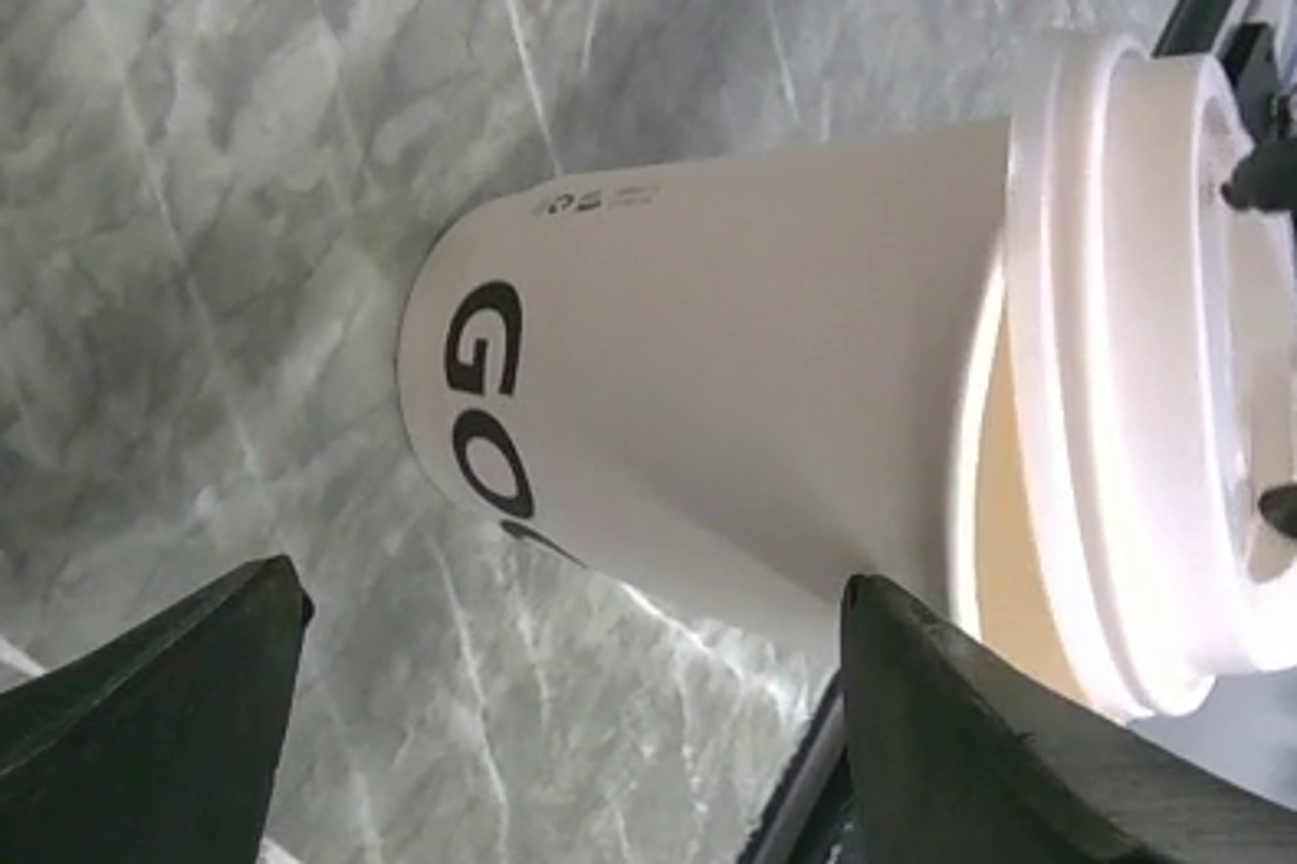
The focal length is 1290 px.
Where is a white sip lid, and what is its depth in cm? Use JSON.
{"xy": [1157, 320], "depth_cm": 13.1}
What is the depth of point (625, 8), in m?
0.246
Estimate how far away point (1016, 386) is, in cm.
13.2
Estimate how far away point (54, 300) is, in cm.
17.1
